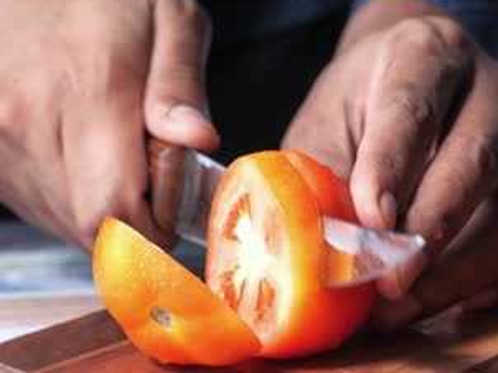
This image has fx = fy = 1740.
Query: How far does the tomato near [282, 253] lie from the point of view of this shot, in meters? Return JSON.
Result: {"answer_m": 0.543}
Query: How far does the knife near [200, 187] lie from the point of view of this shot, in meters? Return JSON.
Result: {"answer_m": 0.631}
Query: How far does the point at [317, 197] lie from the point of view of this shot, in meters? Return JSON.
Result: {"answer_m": 0.547}
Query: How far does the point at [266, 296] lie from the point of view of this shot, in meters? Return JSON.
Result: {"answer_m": 0.554}
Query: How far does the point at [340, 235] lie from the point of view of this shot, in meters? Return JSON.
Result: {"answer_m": 0.541}
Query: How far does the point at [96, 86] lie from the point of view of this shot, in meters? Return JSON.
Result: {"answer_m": 0.639}
